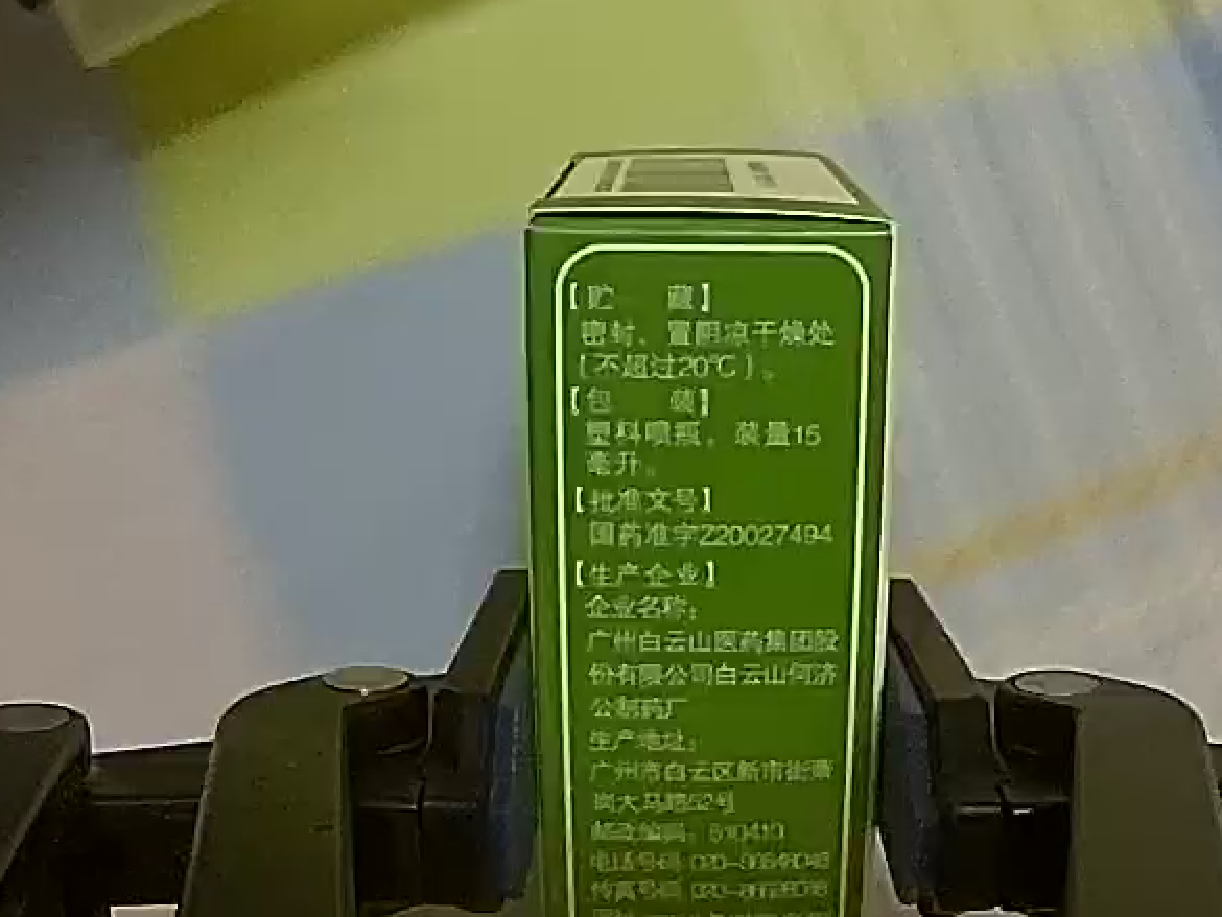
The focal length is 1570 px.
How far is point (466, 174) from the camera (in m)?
0.23
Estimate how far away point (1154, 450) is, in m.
0.24
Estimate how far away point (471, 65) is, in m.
0.23
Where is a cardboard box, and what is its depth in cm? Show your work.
Location: (705, 299)
Edges: (533, 600), (882, 600)
Apparent size = 882 - 533 = 349 px
Actual size: about 2.6 cm
Distance from the camera = focal length * actual size / apparent size = 1570 * 2.6 / 349 = 11.7 cm
